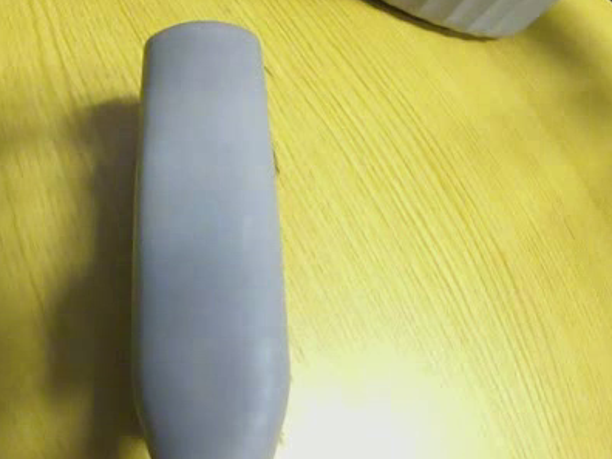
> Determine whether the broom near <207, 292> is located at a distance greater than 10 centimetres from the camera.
No.
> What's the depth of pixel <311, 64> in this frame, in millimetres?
206
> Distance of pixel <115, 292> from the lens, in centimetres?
14.4
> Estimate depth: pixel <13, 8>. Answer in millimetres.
167
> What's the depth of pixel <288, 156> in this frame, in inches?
7.2
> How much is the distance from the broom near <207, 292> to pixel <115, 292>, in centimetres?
7.3
